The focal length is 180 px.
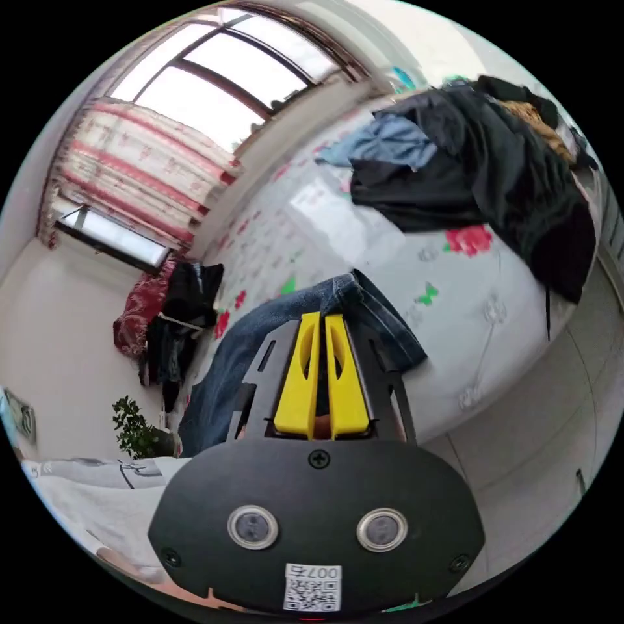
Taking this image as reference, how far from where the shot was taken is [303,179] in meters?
0.731

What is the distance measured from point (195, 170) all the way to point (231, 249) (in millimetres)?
934

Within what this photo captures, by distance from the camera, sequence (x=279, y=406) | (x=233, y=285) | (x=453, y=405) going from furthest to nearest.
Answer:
(x=233, y=285) → (x=453, y=405) → (x=279, y=406)

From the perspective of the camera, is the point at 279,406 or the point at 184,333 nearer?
the point at 279,406

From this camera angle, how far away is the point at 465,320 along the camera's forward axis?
7.24 inches

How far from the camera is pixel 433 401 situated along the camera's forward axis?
18.0 cm

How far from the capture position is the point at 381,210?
33.0 centimetres

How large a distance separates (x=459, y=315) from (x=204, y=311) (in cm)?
83.2

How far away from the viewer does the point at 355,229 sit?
0.376 m

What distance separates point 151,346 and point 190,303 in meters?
0.360

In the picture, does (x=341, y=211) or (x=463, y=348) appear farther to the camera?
(x=341, y=211)

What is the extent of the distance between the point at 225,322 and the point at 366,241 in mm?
588

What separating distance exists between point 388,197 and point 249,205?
1.263m

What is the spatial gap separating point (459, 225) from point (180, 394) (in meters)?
1.375

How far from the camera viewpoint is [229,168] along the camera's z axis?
1133 mm

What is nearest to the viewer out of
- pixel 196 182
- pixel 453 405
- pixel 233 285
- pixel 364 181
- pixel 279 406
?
pixel 279 406

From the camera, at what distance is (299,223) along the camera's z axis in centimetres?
55.8

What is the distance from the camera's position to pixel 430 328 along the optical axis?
0.700 ft

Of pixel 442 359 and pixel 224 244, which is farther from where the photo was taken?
pixel 224 244

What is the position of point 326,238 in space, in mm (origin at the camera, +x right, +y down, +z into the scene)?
(33, -198, 432)

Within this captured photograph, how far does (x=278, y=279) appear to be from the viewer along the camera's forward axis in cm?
51.0

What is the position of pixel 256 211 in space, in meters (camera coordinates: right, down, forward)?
(-0.359, -0.666, 1.005)

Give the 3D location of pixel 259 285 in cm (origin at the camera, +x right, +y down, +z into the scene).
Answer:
(-17.7, -10.6, 57.9)
